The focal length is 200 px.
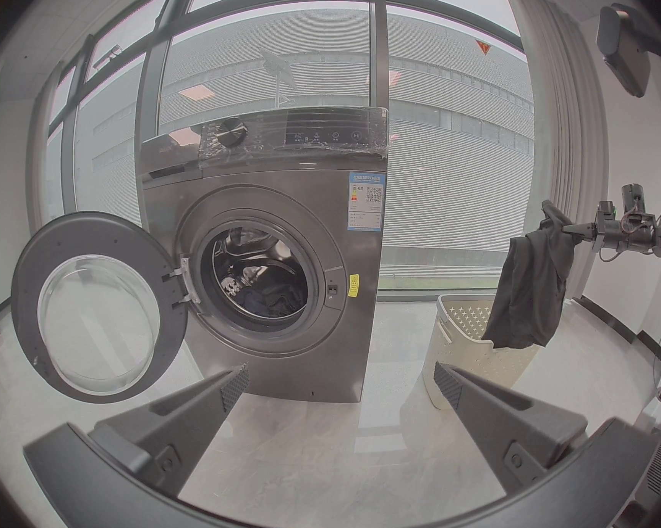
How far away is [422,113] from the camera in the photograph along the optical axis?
86.1 centimetres

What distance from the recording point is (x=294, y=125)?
0.316m

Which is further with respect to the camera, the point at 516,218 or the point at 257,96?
the point at 516,218

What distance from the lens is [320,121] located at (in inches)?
12.33

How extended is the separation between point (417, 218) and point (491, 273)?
0.790m

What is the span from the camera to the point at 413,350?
0.839 metres

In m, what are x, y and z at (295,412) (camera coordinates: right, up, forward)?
(-0.121, -0.505, 0.571)

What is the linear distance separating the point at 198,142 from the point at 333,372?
669 millimetres

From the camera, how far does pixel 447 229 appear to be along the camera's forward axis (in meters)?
1.128

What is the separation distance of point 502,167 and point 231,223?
59.46 inches

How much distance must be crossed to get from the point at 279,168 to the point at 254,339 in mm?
436

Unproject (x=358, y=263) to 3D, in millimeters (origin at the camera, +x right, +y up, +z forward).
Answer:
(57, 2, 410)

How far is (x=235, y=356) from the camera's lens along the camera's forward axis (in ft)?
1.766

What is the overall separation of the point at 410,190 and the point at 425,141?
0.293m

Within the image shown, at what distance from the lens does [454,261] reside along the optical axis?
1216mm

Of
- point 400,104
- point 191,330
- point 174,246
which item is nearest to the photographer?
point 174,246

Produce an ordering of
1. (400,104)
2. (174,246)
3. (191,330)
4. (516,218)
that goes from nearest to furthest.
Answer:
(174,246) < (191,330) < (400,104) < (516,218)

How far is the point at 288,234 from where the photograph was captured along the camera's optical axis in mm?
401

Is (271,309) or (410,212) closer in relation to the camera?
(271,309)

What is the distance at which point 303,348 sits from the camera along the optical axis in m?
0.509

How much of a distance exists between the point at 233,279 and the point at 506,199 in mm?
1617

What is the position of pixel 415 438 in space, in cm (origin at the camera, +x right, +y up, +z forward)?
(26.2, -55.0, 46.1)

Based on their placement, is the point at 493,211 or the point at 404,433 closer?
the point at 404,433
